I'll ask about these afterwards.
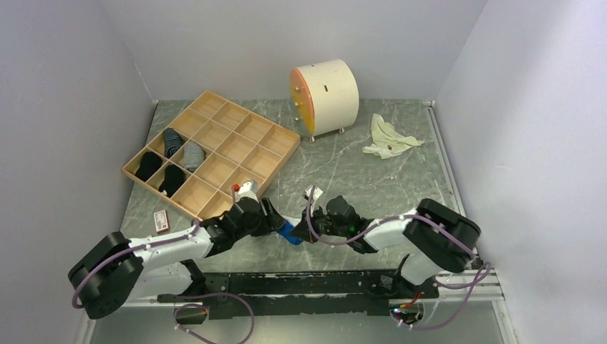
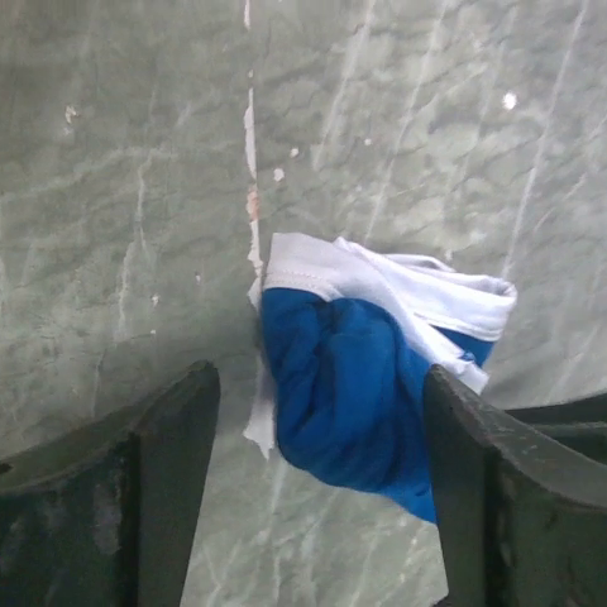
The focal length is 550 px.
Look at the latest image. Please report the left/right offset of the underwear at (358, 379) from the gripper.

0.011 m right

